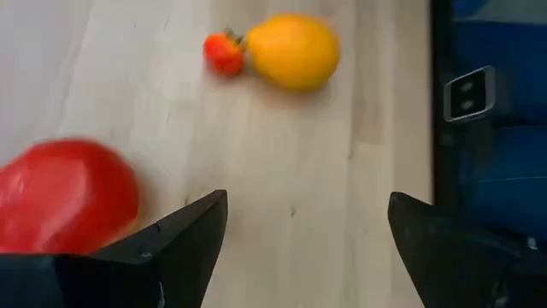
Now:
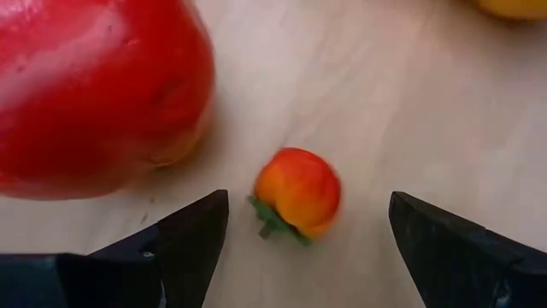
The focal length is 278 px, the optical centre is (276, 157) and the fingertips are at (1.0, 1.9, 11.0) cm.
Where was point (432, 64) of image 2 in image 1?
[261, 123]
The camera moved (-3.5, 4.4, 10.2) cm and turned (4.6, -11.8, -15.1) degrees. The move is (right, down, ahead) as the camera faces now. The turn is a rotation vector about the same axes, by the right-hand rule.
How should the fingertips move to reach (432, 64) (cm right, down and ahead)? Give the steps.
Match in image 1: (261, 123)
Lens distortion: small
With the camera's turn undone = (261, 123) rotated by (-4.6, 11.8, 15.1) degrees = (324, 150)
Shift in x = 324 - 432 = -108 px
Pixels from centre = 324 - 276 = 48 px
Depth = (focal length * move right - pixels from centre * move ahead) / shift = (278 * (-3.5) - 48 * 10.2) / (-108) = (-973 - 489.6) / (-108) = -1462.6 / (-108) = 13.5 cm
Right of the camera = (x - centre x) * depth / focal length = (432 - 276) * 13.5 / 278 = 7.6 cm
Down from the camera = (y - centre y) * depth / focal length = (64 - 157) * 13.5 / 278 = -4.5 cm
Offset = (right, down, depth) - fingertips = (7.6, -4.5, 13.5) - (1.0, 1.9, 11.0) = (6.6, -6.4, 2.5) cm
Between the fingers? no
